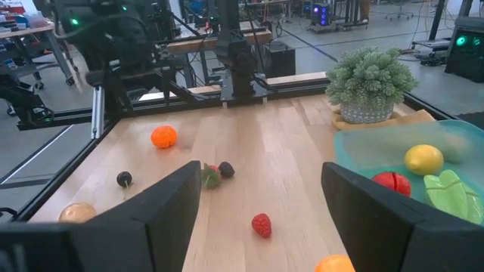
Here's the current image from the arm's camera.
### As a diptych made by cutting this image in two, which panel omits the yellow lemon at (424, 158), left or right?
left

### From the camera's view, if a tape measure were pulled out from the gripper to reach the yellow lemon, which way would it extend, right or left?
right

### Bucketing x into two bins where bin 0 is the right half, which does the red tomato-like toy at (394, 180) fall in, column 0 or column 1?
column 0

